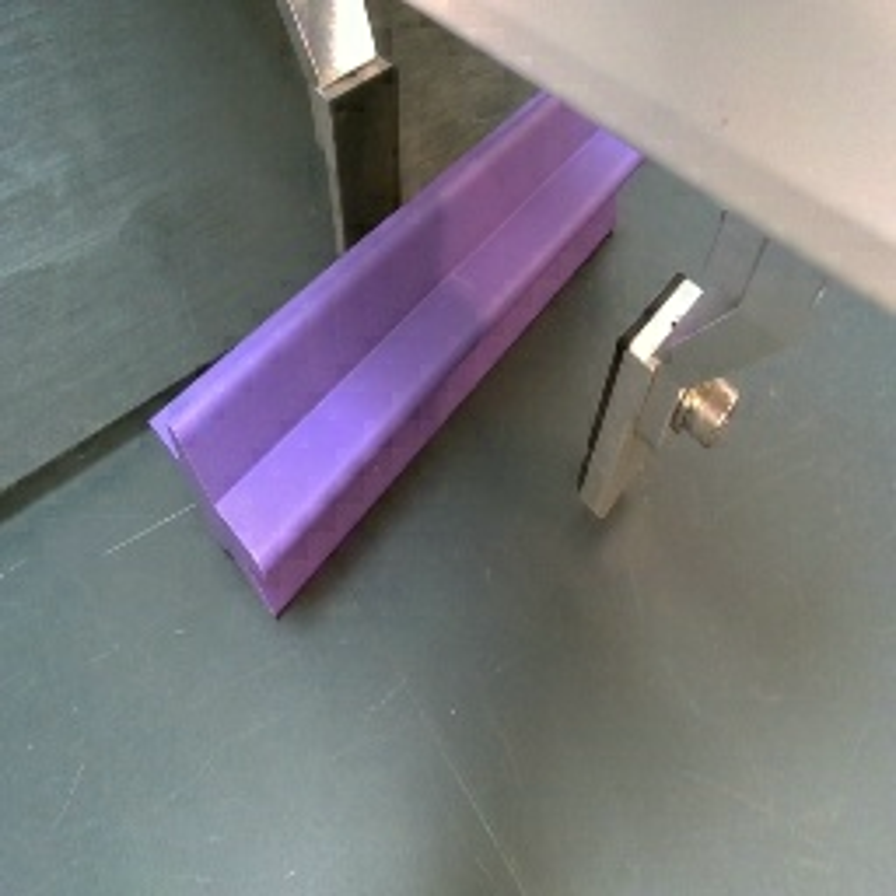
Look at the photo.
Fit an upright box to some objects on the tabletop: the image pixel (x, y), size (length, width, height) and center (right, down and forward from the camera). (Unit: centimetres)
purple plastic block: [292, 435], [14.1, 2.5, 4.2], [0.2, -2.6, 14.4] cm

